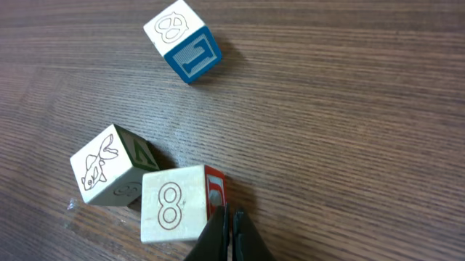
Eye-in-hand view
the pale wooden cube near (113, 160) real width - 4 cm
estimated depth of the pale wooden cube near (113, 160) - 11 cm
